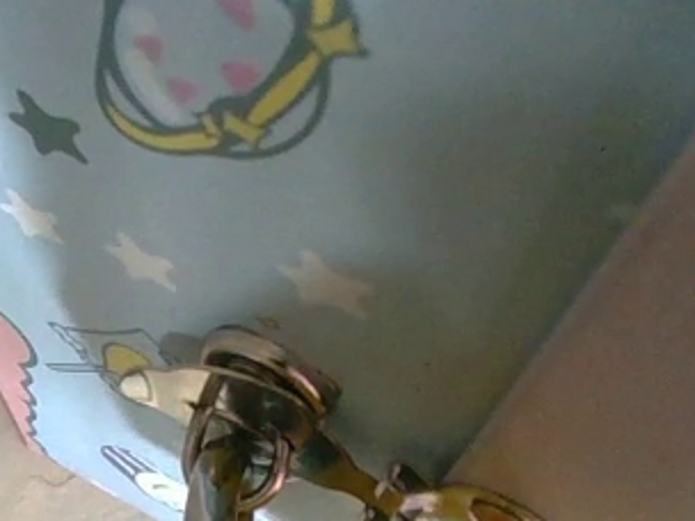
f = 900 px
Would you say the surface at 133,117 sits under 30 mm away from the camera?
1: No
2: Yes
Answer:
1
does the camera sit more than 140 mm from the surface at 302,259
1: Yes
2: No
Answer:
2
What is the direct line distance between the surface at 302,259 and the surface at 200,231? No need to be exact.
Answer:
9 mm
